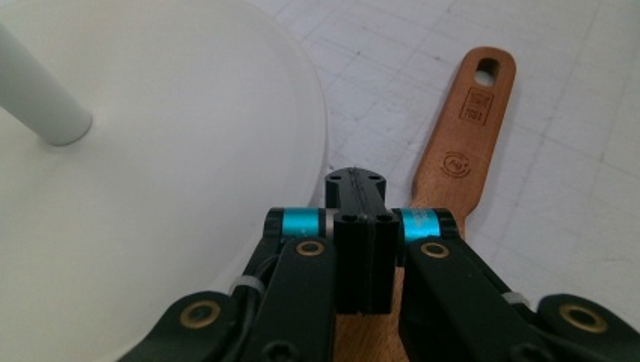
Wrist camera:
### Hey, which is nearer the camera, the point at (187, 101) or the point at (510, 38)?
the point at (187, 101)

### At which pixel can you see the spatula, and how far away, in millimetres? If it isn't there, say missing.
(462, 144), 130 millimeters

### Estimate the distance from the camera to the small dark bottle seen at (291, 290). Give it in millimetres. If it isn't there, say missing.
missing

